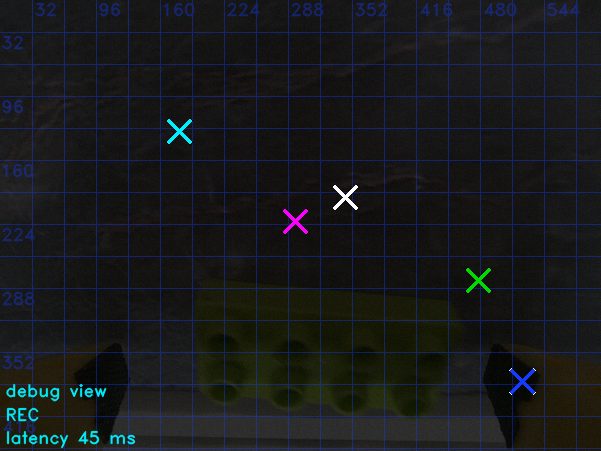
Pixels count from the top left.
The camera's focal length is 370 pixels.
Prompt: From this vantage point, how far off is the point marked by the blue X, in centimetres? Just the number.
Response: 7.9

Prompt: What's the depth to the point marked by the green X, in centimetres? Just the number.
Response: 9.2

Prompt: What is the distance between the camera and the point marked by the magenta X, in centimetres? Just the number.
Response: 8.6

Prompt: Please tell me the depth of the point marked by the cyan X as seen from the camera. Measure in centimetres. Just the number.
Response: 7.7

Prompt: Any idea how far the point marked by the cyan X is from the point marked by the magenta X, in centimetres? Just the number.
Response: 3.2

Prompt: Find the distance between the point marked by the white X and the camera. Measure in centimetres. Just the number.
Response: 8.3

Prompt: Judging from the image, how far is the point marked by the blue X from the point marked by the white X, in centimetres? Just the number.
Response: 5.5

